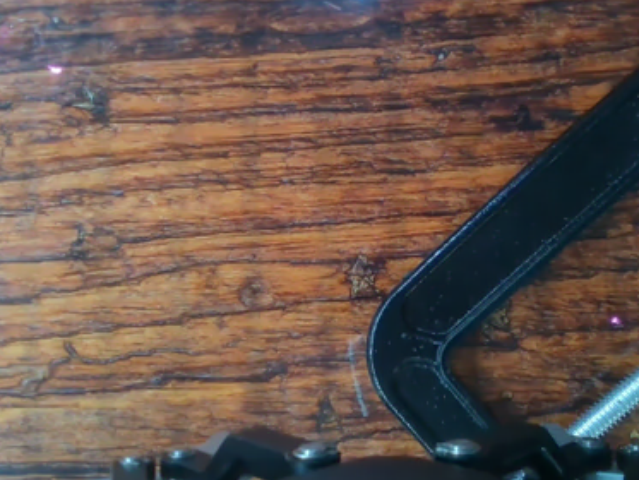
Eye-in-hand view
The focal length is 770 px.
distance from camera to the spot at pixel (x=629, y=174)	39.9 centimetres
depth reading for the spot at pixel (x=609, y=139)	40.0 centimetres
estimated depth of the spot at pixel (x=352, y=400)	42.7 centimetres
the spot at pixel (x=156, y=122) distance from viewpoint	43.2 centimetres
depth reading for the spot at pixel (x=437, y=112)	41.9 centimetres
